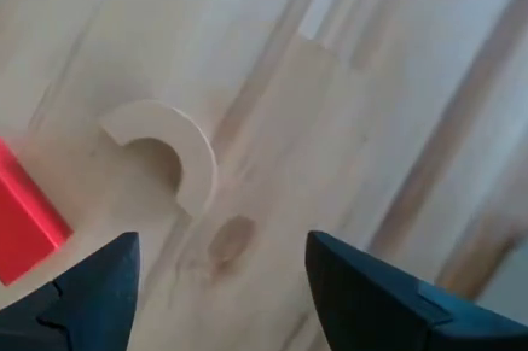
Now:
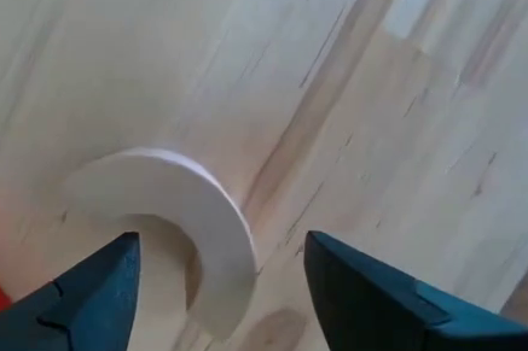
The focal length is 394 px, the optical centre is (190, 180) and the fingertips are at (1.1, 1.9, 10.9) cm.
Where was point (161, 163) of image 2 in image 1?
[160, 107]
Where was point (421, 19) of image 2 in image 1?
[323, 24]
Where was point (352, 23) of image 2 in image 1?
[279, 27]
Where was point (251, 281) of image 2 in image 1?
[216, 195]
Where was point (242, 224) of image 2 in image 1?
[211, 155]
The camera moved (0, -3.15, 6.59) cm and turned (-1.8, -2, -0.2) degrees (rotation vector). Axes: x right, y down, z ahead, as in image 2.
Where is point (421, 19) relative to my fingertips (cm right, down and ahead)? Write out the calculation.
In image 1: (323, 24)
Lens distortion: small
With the camera's turn undone = (323, 24) rotated by (1.8, 2, 0.2) degrees = (341, 8)
Parallax in x = 341 - 421 = -80 px
Pixels from centre = 341 - 190 = 151 px
Depth = (focal length * move right - pixels from centre * move ahead) / parallax = (394 * 0 - 151 * 6.59) / (-80) = (0 - 995.09) / (-80) = -995.09 / (-80) = 12.4 cm
Right of the camera = (x - centre x) * depth / focal length = (421 - 190) * 12.4 / 394 = 7.3 cm
Down from the camera = (y - centre y) * depth / focal length = (19 - 180) * 12.4 / 394 = -5.1 cm
From the fingertips = (right, down, depth) - fingertips = (7.3, -5.1, 12.4) - (1.1, 1.9, 10.9) = (6.2, -7.0, 1.5) cm
Would the fingertips close on that exact spot? no
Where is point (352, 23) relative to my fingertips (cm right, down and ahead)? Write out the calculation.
In image 1: (279, 27)
Lens distortion: small
With the camera's turn undone = (279, 27) rotated by (1.8, 2, 0.2) degrees = (295, 12)
Parallax in x = 295 - 352 = -57 px
Pixels from centre = 295 - 190 = 105 px
Depth = (focal length * move right - pixels from centre * move ahead) / parallax = (394 * 0 - 105 * 6.59) / (-57) = (0 - 691.95) / (-57) = -691.95 / (-57) = 12.1 cm
Right of the camera = (x - centre x) * depth / focal length = (352 - 190) * 12.1 / 394 = 5.0 cm
Down from the camera = (y - centre y) * depth / focal length = (23 - 180) * 12.1 / 394 = -4.8 cm
From the fingertips = (right, down, depth) - fingertips = (5.0, -4.8, 12.1) - (1.1, 1.9, 10.9) = (3.9, -6.7, 1.2) cm
Would the fingertips close on that exact spot? no
